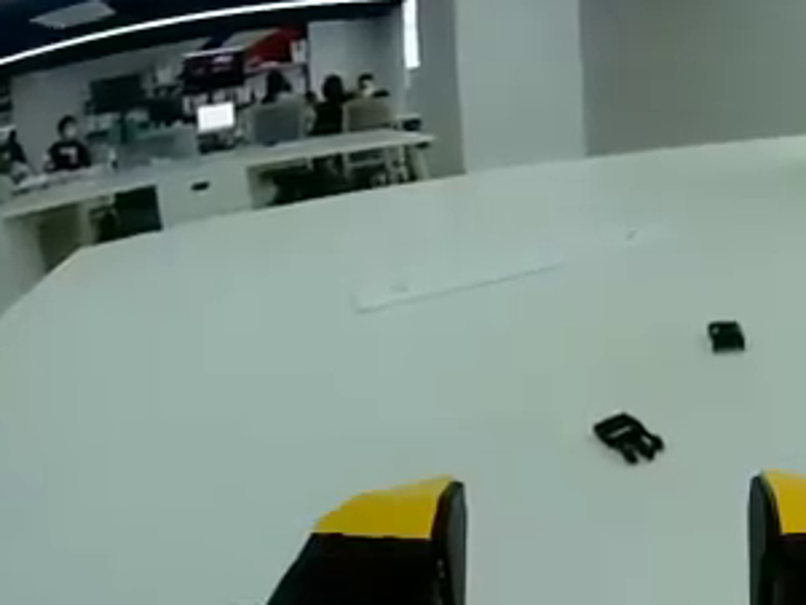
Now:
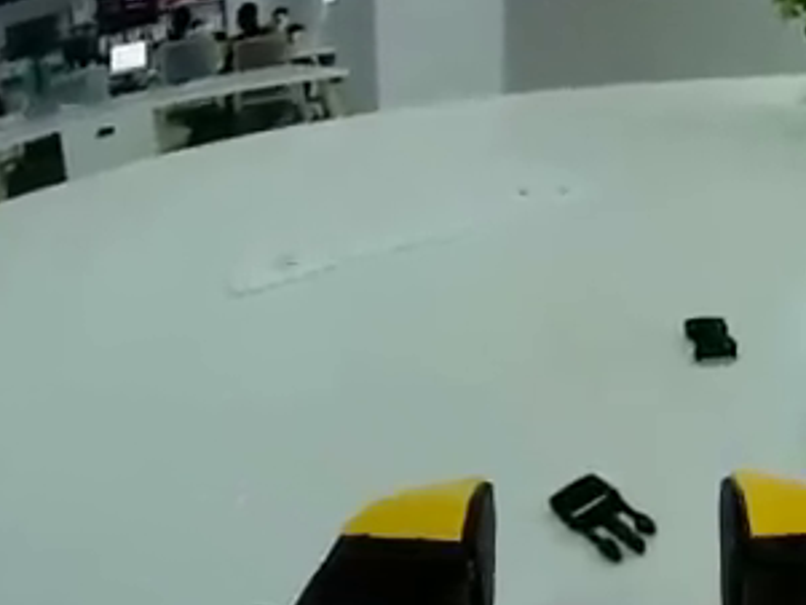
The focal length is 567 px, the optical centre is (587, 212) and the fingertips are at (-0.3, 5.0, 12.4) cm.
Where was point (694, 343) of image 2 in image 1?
[713, 342]
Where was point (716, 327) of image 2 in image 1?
[731, 329]
